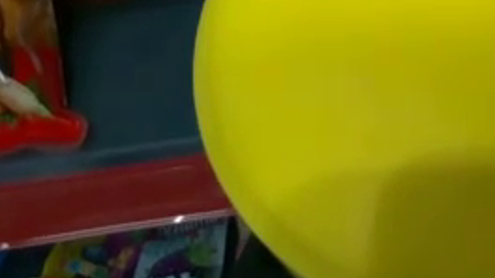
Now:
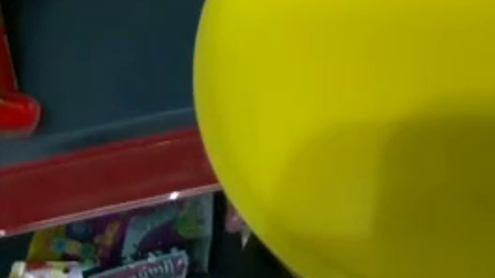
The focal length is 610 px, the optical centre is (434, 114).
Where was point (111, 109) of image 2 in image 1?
[151, 131]
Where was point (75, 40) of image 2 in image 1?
[122, 65]
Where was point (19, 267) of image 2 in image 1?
out of view
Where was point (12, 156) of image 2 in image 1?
[57, 168]
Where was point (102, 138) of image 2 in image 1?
[141, 156]
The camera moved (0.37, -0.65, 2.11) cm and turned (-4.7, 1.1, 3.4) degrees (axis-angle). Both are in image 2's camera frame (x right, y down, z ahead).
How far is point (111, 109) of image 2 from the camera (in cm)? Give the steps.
Same point in image 1: (151, 131)
Lens distortion: small
Without the rotation = (151, 131) rotated by (4.7, -1.1, -3.4) degrees = (137, 98)
Parallax in x = 137 - 111 = 26 px
Pixels from centre = 137 - 434 = -297 px
Depth = (focal length × move right - pixels from centre × move ahead) / parallax = (610 × 0.37 - (-297) × 2.11) / 26 = (225.7 - (-626.67)) / 26 = 852.37 / 26 = 32.8 cm
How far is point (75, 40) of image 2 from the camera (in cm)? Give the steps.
Same point in image 1: (122, 65)
Lens distortion: small
Without the rotation = (122, 65) rotated by (4.7, -1.1, -3.4) degrees = (100, 33)
Parallax in x = 100 - 75 = 25 px
Pixels from centre = 100 - 434 = -334 px
Depth = (focal length × move right - pixels from centre × move ahead) / parallax = (610 × 0.37 - (-334) × 2.11) / 25 = (225.7 - (-704.74)) / 25 = 930.44 / 25 = 37.2 cm
